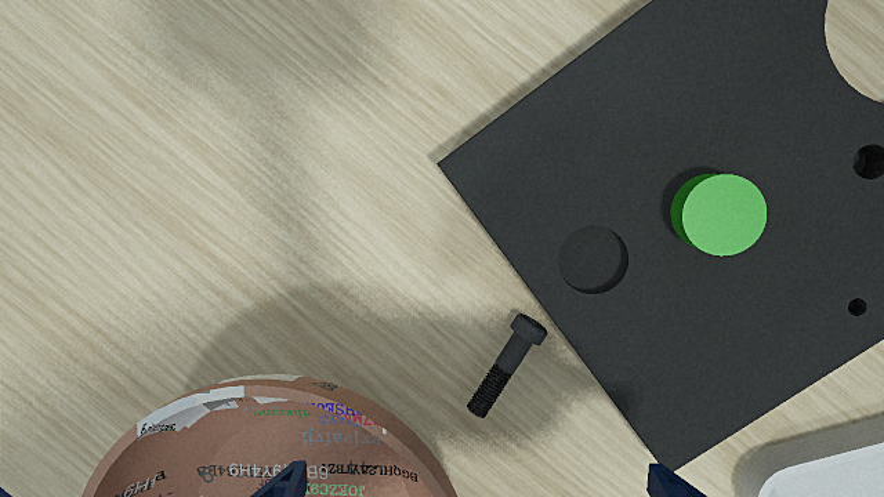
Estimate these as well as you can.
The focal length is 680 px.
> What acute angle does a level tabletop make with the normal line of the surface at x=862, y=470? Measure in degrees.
90°
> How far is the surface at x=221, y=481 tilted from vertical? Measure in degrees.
90°
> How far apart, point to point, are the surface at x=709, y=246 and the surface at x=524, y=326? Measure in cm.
6.5 centimetres
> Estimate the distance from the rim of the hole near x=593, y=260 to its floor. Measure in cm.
0.6 centimetres
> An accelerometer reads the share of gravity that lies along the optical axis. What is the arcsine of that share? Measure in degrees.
81°
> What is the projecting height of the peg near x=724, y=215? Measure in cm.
1.4 centimetres
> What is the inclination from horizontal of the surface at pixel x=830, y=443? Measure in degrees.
90°
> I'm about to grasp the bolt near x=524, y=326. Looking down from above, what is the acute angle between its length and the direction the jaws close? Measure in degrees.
59°
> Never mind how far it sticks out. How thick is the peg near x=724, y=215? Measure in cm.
2.4 centimetres
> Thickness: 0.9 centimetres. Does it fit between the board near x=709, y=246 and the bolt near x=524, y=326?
no
